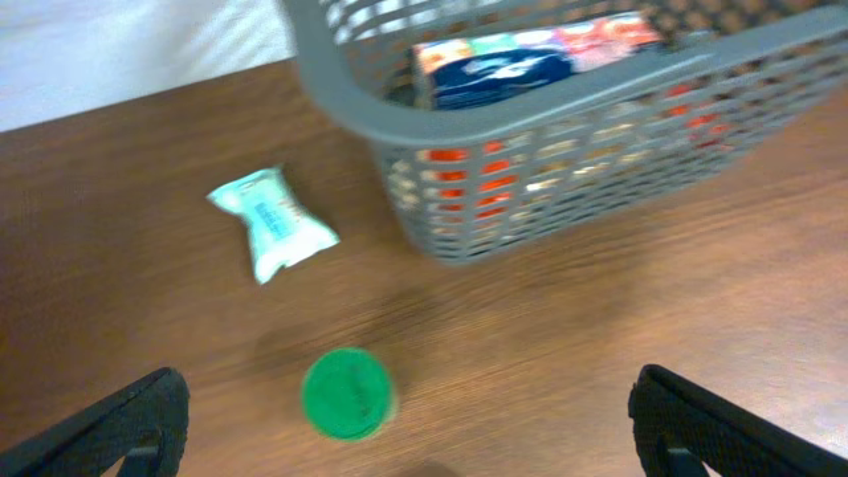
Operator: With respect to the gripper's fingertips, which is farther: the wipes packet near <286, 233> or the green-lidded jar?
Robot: the wipes packet
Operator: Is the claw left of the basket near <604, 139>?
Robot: yes
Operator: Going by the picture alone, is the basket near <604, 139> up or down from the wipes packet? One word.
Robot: up
